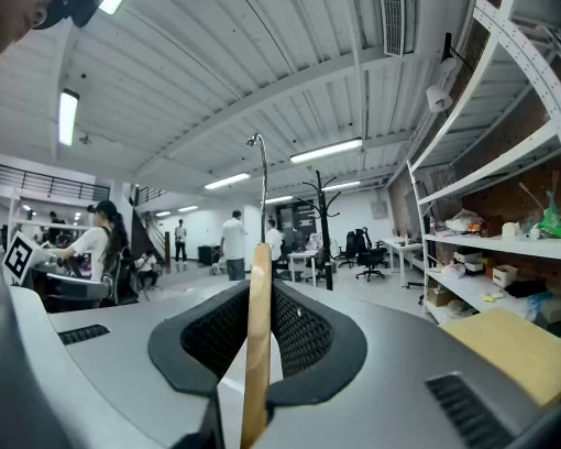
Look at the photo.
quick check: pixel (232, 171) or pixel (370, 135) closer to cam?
Pixel (370, 135).
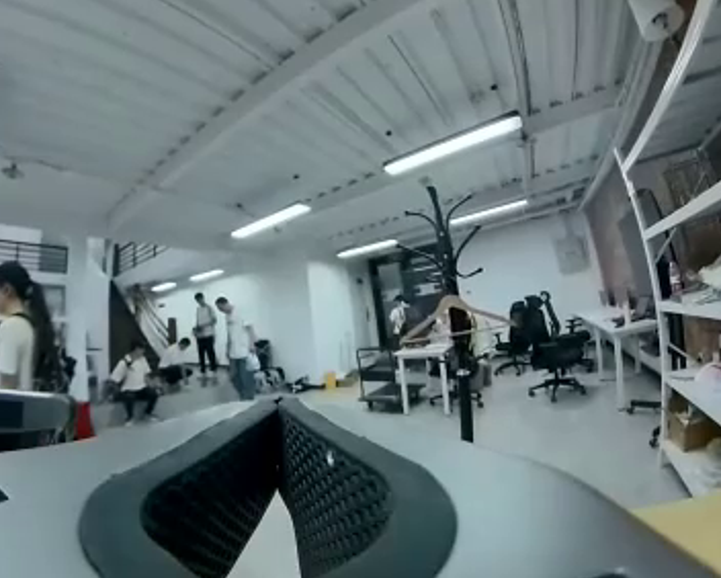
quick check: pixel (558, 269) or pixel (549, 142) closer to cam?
Pixel (549, 142).
